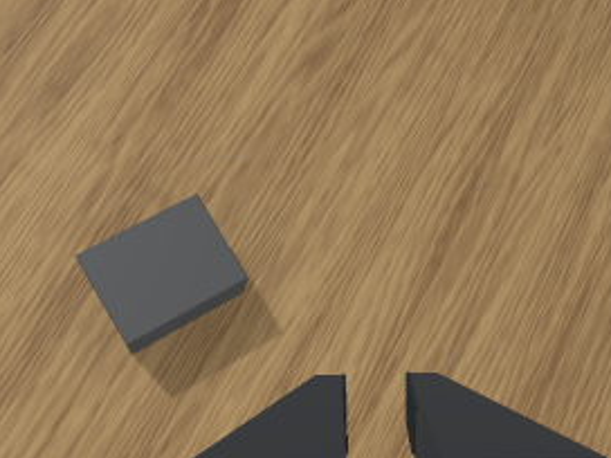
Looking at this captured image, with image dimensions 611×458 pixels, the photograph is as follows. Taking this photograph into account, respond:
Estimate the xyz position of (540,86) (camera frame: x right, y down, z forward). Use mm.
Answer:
(108, -65, 344)

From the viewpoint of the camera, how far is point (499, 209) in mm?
322

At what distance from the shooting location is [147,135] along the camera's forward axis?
0.307 meters

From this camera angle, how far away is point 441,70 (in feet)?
1.109

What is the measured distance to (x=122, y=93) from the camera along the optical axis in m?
0.311

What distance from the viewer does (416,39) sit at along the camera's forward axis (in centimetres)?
34.1

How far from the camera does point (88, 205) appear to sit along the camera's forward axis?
29.5 centimetres

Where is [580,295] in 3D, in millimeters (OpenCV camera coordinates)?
(119, 29, 317)

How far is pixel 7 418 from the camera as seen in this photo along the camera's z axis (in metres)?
0.267

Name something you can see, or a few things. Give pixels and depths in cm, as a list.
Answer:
- block [162,272]: 26.6 cm

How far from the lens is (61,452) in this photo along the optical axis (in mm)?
266
